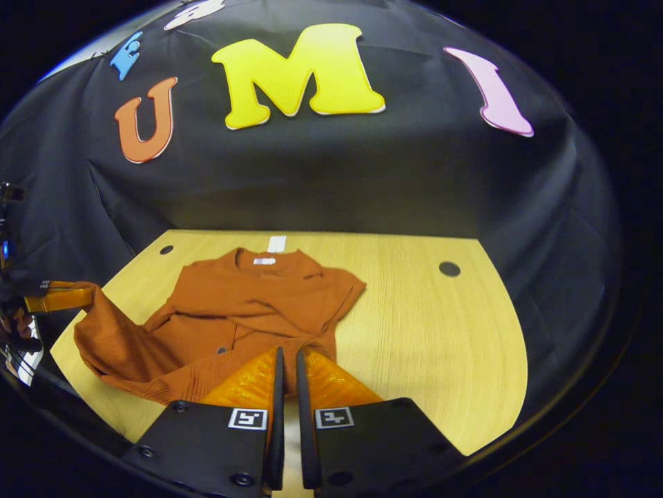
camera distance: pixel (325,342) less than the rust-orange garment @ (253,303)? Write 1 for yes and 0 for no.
1
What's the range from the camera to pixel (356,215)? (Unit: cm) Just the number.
57.1
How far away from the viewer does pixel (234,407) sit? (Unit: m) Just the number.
0.065
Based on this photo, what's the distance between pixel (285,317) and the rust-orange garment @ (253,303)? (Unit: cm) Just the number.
6.8
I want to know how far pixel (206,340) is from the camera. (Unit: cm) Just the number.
30.7
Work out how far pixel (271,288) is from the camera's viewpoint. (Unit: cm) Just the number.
40.0
